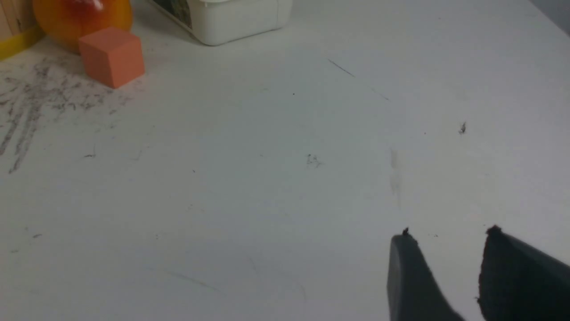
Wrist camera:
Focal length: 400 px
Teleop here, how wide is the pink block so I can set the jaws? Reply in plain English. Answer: The real-world width of the pink block is close to 50 mm.
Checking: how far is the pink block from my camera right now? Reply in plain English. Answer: The pink block sits 323 mm from the camera.
